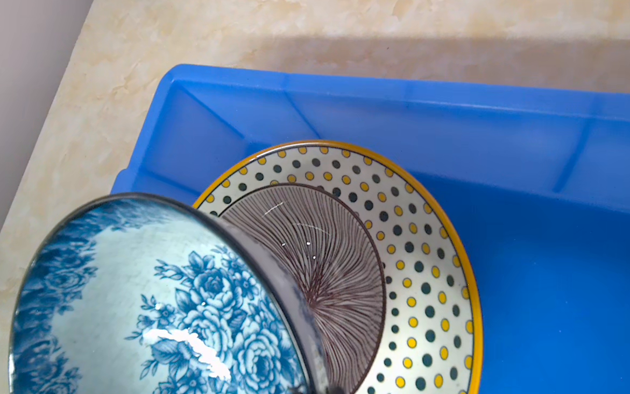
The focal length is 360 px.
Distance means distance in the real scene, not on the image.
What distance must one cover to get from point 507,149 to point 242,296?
0.15 metres

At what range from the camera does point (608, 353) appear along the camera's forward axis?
0.624 feet

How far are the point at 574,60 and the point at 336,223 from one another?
7.61 inches

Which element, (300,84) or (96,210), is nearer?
(96,210)

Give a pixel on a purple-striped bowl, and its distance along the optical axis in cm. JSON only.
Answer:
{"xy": [335, 287], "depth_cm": 21.2}

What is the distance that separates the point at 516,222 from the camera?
22.4 cm

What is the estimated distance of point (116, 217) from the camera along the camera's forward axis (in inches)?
4.66

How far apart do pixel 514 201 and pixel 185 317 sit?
201mm

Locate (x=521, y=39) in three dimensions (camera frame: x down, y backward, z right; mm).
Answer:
(-105, -258, 147)

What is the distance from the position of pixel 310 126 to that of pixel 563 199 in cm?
16.2

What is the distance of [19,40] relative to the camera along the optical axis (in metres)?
0.52

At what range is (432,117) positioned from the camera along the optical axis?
0.18 m

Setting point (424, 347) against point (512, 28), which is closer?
point (424, 347)

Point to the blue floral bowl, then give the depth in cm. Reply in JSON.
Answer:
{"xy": [150, 359], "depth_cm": 14.2}

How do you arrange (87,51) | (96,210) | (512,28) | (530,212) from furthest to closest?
(87,51) → (512,28) → (530,212) → (96,210)

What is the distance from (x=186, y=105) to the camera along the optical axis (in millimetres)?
269

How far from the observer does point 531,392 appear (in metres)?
0.20

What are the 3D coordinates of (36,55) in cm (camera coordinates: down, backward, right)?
(-19.6, -54.0, -41.3)

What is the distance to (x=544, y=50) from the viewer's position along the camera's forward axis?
249mm
